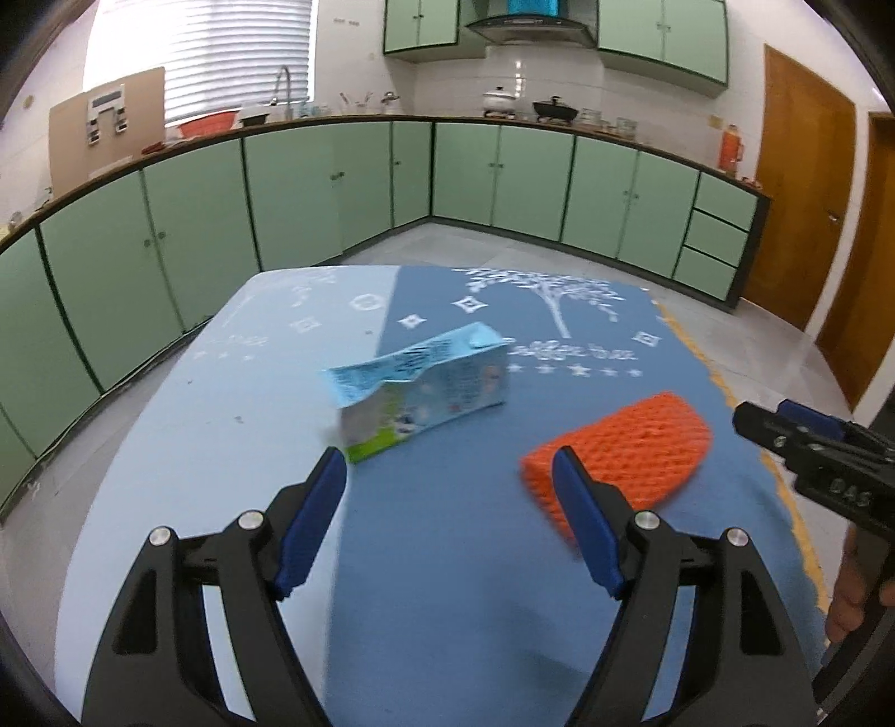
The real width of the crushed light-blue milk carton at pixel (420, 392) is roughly 5 cm.
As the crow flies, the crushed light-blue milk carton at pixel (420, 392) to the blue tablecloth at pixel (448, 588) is 11 cm.
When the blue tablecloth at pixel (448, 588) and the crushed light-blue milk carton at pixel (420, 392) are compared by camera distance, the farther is the crushed light-blue milk carton.
